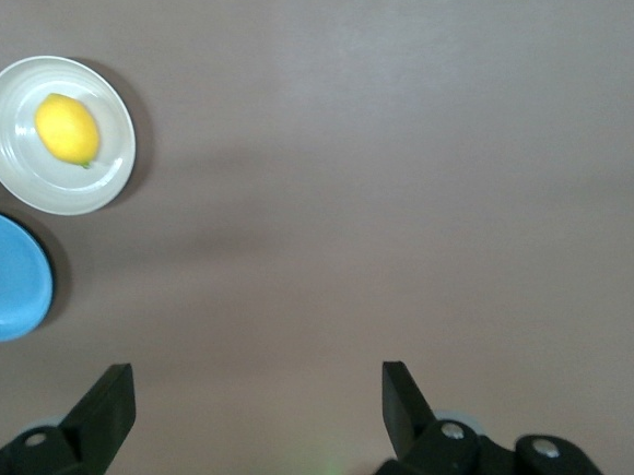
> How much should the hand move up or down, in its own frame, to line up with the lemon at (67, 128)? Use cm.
Up 12.1 centimeters
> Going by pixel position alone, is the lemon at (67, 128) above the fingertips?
Yes
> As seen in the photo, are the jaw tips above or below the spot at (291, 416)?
Above
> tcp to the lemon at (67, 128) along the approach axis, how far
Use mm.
339 millimeters
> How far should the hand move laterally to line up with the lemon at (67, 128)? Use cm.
Left 23.9 centimeters
